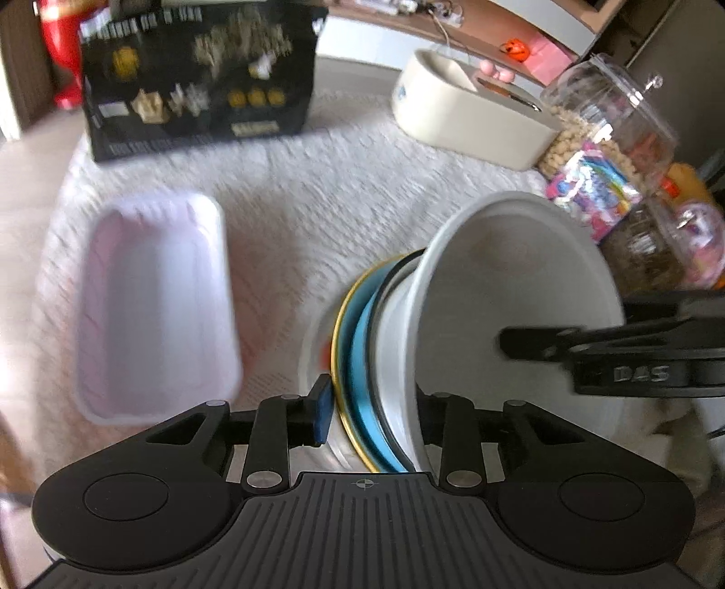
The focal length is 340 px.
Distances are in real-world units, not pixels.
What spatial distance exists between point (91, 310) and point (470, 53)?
73.89 inches

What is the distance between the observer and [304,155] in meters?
0.345

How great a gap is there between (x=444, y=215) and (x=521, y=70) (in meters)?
1.854

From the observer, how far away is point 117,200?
0.217 meters

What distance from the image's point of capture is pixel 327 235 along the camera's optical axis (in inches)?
11.99

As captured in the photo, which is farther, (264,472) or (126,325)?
(126,325)

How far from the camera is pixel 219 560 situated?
0.038m

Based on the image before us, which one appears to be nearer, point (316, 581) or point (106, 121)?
point (316, 581)

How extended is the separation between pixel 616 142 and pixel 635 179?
73 mm

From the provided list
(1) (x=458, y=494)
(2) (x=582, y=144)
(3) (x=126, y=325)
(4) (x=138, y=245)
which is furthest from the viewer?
(2) (x=582, y=144)

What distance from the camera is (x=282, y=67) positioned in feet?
0.903

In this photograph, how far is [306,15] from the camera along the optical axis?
0.236 meters

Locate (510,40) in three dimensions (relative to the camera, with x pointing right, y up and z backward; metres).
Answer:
(0.920, 1.623, -1.513)

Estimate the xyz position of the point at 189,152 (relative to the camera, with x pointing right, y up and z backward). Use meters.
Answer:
(-0.184, 0.154, -0.299)

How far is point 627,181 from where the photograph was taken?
35.5 cm

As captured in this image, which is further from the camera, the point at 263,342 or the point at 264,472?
the point at 263,342

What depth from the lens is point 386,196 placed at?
1.156 ft

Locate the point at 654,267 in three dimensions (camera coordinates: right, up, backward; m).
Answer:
(0.416, 0.044, -0.350)

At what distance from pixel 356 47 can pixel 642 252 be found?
1.500m

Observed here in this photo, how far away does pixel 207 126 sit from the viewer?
0.283 m

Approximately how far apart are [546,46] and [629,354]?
89.41 inches

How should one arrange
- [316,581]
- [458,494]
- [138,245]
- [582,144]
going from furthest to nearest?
[582,144] → [138,245] → [458,494] → [316,581]

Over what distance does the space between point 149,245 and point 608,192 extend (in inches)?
22.63
